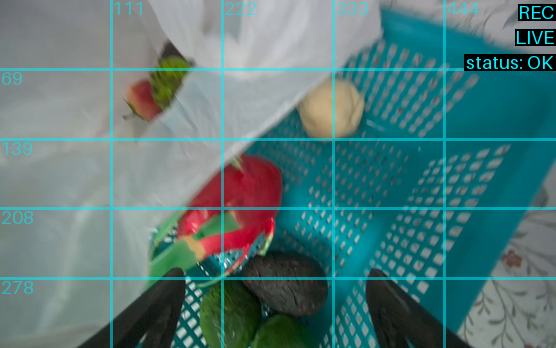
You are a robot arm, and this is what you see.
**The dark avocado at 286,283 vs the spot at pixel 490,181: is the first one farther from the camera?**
yes

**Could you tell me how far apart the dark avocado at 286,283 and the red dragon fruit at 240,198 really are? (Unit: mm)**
86 mm or so.

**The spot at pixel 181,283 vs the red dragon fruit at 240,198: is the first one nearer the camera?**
yes

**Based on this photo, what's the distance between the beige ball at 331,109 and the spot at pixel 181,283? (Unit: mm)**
Approximately 184 mm.

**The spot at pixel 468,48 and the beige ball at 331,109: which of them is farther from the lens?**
The beige ball at 331,109.

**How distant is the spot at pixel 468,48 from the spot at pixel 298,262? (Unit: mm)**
Just about 211 mm.

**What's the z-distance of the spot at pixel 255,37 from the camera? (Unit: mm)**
Roughly 121 mm.

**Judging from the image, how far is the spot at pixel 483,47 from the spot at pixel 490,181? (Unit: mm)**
Looks like 89 mm.

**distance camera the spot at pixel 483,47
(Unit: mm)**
It's 138 mm away.

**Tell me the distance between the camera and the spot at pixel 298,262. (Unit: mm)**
192 mm or so.

